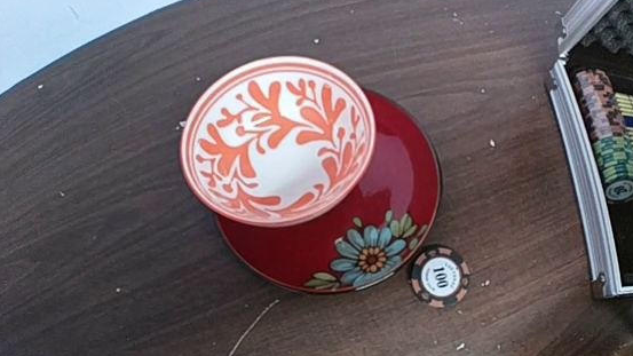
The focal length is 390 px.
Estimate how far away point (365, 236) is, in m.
0.256
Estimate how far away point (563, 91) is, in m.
0.282
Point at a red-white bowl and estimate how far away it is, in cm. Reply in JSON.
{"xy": [278, 141], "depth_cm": 26.0}
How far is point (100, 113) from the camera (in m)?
0.296
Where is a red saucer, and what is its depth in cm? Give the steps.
Location: (347, 250)
Endpoints: (267, 277), (427, 141)
Apparent size = sqrt((427 - 267)^2 + (277 - 141)^2) = 210 px
Physical size: about 14.4 cm
Depth = focal length * physical size / apparent size = 390 * 14.4 / 210 = 26.7 cm
